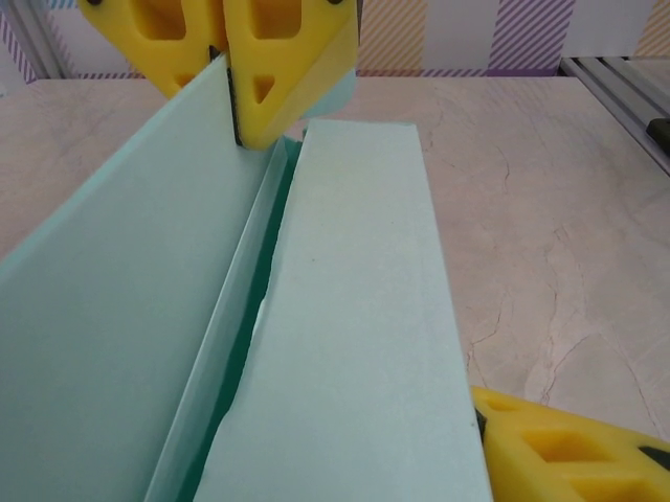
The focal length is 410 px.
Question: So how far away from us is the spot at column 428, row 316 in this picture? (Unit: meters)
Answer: 0.08

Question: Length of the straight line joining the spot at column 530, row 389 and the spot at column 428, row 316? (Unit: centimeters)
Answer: 13

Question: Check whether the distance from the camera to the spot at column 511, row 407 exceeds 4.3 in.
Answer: Nope.

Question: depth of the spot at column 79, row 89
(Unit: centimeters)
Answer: 53

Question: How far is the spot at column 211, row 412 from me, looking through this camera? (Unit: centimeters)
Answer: 8

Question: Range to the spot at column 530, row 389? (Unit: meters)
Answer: 0.18

